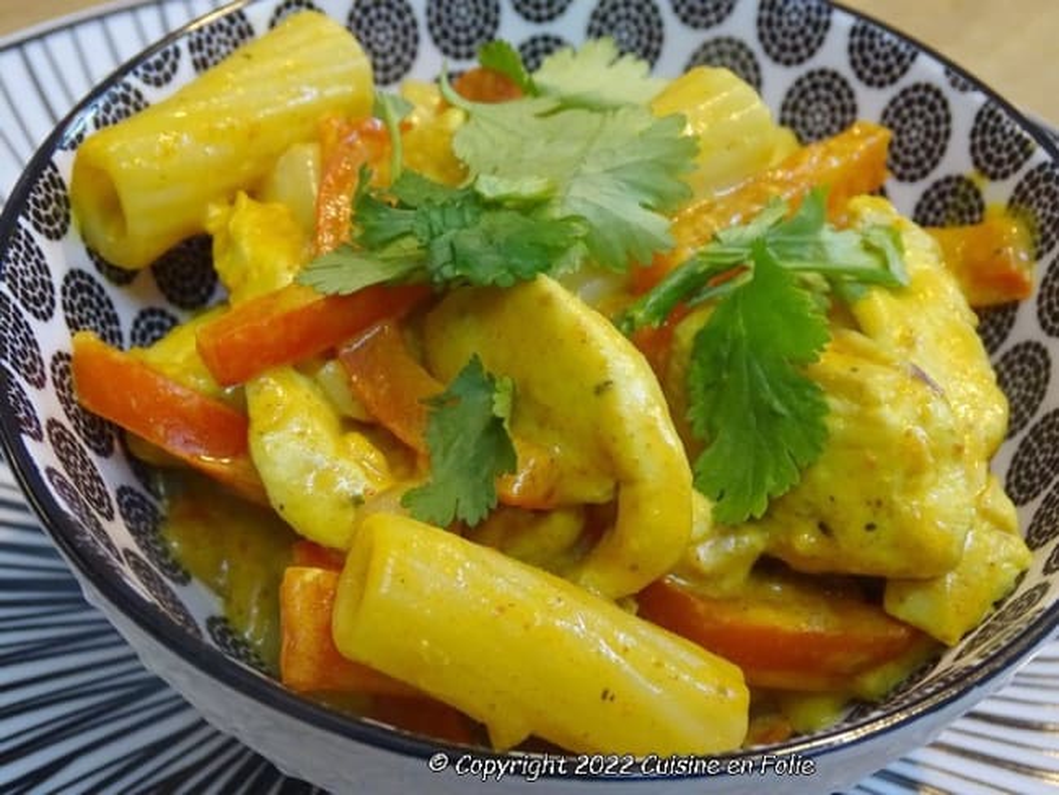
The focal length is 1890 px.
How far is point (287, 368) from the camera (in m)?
0.240
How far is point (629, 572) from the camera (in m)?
0.223
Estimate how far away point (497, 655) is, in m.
0.208
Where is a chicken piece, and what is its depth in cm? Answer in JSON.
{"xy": [580, 417], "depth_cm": 22.4}
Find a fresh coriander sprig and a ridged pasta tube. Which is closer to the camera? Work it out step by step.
Fresh coriander sprig: at (764, 344), depth: about 23.1 cm
Ridged pasta tube: at (528, 647), depth: about 20.8 cm
Comparison: 20.8 < 23.1
Closer: ridged pasta tube
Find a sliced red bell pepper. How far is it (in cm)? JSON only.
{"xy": [784, 631], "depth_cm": 23.4}
